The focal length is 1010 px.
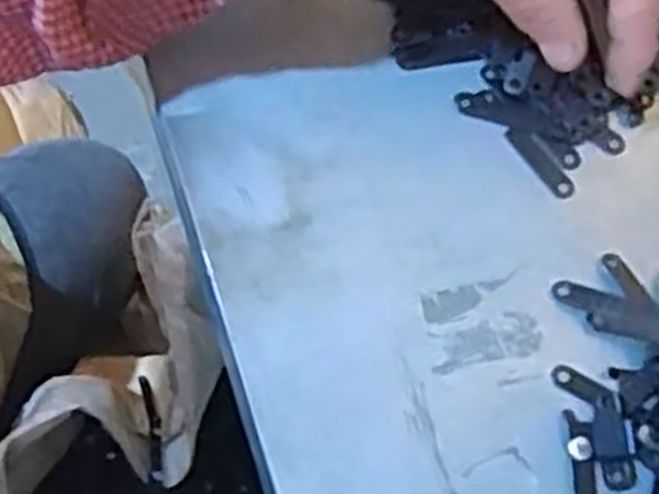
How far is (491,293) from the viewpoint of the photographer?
0.380 m

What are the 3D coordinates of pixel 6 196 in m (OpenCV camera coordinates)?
(-0.214, -0.034, 0.656)

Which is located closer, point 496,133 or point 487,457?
point 487,457

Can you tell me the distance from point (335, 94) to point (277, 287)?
0.271ft

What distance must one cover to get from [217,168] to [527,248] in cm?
11.9

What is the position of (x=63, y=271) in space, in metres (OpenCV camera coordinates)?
(-0.171, 0.015, 0.637)

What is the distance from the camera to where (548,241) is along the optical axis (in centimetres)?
39.1

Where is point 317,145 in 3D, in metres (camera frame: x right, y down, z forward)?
(-0.005, -0.038, 0.392)

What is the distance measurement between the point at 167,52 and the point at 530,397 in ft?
0.612

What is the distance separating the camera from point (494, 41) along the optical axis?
0.407m

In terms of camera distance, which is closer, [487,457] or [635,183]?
[487,457]

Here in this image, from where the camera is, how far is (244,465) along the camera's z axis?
72.7 cm

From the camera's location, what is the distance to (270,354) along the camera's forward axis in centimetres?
36.0

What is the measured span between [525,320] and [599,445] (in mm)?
51

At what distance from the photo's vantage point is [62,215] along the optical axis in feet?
2.154

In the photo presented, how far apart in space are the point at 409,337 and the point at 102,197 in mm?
362

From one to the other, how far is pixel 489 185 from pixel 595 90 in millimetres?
55

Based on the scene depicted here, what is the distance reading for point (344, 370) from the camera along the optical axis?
1.192 feet

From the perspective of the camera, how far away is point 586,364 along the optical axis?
377 millimetres

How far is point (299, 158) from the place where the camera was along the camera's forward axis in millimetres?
389

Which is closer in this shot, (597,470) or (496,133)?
(597,470)
